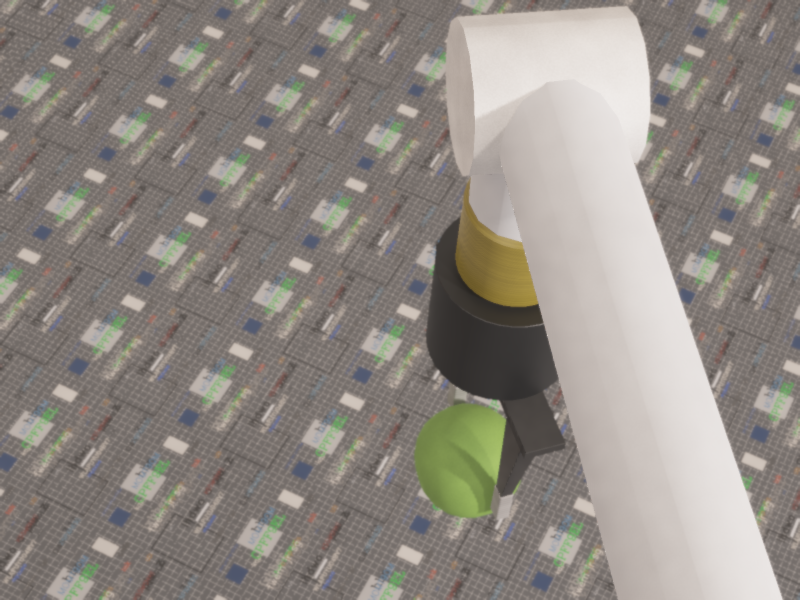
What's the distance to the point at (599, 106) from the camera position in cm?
69.1 cm
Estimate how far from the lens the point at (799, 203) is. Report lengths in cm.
230.9 cm
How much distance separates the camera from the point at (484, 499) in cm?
94.5 cm
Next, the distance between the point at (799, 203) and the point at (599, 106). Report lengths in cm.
168.1 cm
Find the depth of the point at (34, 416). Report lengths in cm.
204.2 cm
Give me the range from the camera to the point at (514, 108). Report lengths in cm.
69.5 cm
